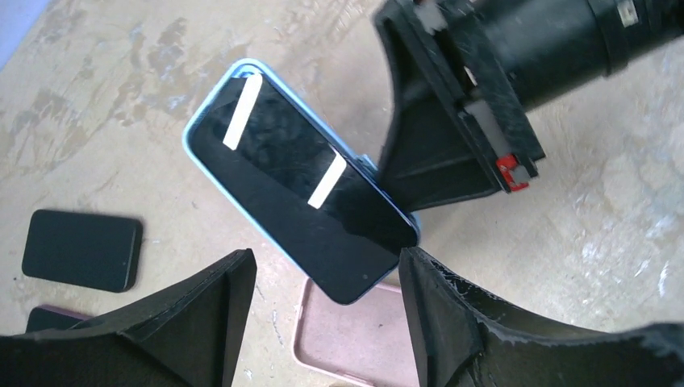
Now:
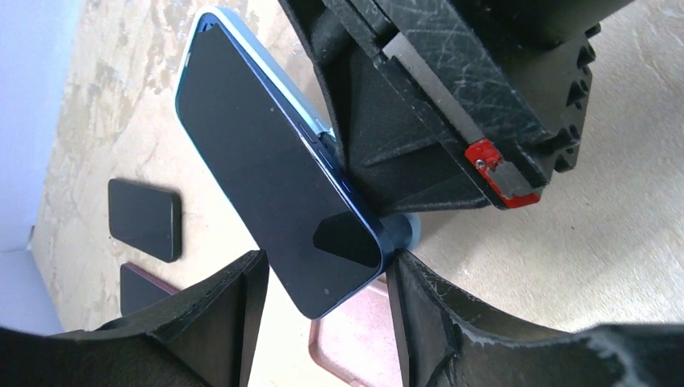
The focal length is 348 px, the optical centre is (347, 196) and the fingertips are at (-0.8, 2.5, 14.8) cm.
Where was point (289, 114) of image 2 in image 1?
[335, 145]
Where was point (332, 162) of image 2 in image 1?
[370, 174]
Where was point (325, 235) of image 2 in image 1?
[360, 227]
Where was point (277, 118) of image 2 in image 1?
[322, 148]
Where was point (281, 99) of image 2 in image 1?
[327, 135]
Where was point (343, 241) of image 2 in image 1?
[377, 231]
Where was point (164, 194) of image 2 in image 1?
[123, 220]
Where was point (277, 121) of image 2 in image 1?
[322, 149]
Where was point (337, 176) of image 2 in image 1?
[374, 182]
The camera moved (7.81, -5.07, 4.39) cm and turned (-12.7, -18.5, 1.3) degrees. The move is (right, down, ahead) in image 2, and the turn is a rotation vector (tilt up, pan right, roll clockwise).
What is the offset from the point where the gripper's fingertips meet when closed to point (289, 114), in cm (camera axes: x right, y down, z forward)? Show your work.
Same point in image 1: (335, 145)
Lens distortion: small
With the camera's turn undone = (335, 145) rotated by (12.7, 18.5, -1.3) degrees = (451, 56)
Disparity in x = 451 - 289 = 162 px
Pixels from centre = 451 - 347 = 104 px
Depth = (focal length * move right - pixels from centre * move ahead) / disparity = (348 * 7.81 - 104 * 4.39) / 162 = (2717.88 - 456.56) / 162 = 2261.32 / 162 = 14.0 cm
Right of the camera = (x - centre x) * depth / focal length = (289 - 347) * 14.0 / 348 = -2.3 cm
Down from the camera = (y - centre y) * depth / focal length = (114 - 196) * 14.0 / 348 = -3.3 cm
From the fingertips = (right, down, depth) - fingertips = (-2.3, -3.3, 14.0) - (-0.8, 2.5, 14.8) = (-1.5, -5.8, -0.8) cm
Between the fingers? no
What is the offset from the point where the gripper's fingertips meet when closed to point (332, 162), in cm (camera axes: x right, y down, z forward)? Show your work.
Same point in image 1: (370, 174)
Lens distortion: small
With the camera's turn undone = (370, 174) rotated by (12.7, 18.5, -1.3) degrees = (492, 86)
Disparity in x = 492 - 332 = 160 px
Pixels from centre = 492 - 347 = 145 px
Depth = (focal length * move right - pixels from centre * move ahead) / disparity = (348 * 7.81 - 145 * 4.39) / 160 = (2717.88 - 636.55) / 160 = 2081.33 / 160 = 13.0 cm
Right of the camera = (x - centre x) * depth / focal length = (332 - 347) * 13.0 / 348 = -0.6 cm
Down from the camera = (y - centre y) * depth / focal length = (162 - 196) * 13.0 / 348 = -1.3 cm
From the fingertips = (right, down, depth) - fingertips = (-0.6, -1.3, 13.0) - (-0.8, 2.5, 14.8) = (0.2, -3.8, -1.8) cm
Between the fingers? no
